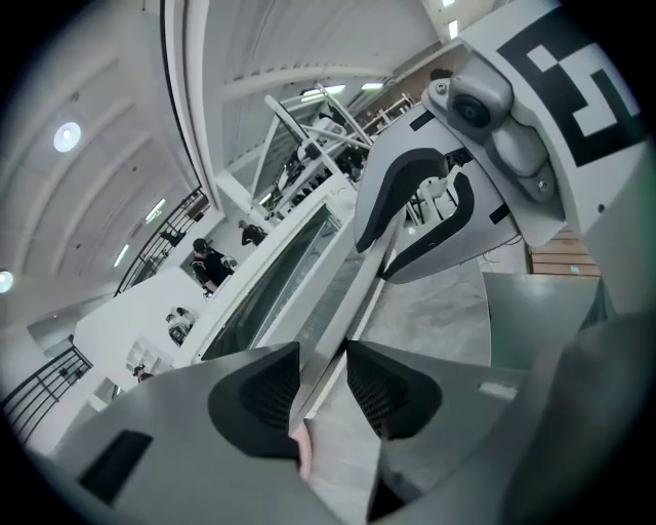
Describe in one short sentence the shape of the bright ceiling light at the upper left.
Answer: The ceiling light at the upper left is round.
Where along the depth axis is the point @ x=338, y=327, counting from the camera? Reply in plain English.
Answer: The point @ x=338, y=327 sits 10.0 cm from the camera.
how far behind the point at x=345, y=309, depth-wise, is the point at x=310, y=172? Reply in plain English.
Answer: The extra depth of the point at x=310, y=172 over the point at x=345, y=309 is 99.0 cm.
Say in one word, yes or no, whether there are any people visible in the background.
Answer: Yes
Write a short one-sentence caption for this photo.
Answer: A wrist camera view shows robot grippers in a bright, white indoor space with people in the background.
Which is nearest the camera out of the point at x=459, y=333 and the point at x=400, y=204? Reply in plain English.
Answer: Between the point at x=459, y=333 and the point at x=400, y=204, the one closer to the camera is the point at x=400, y=204.
